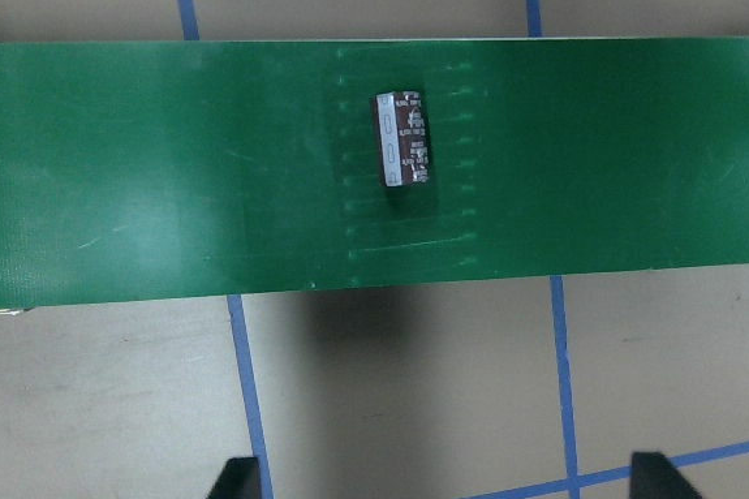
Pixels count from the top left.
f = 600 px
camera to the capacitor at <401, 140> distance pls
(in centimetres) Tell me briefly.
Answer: The distance between the lens and the capacitor at <401, 140> is 35.8 centimetres.
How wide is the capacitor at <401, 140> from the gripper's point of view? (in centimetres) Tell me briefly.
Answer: For the capacitor at <401, 140>, the width is 2.9 centimetres.
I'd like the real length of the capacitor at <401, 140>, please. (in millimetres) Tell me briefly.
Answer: The maximum extent of the capacitor at <401, 140> is roughly 55 millimetres.
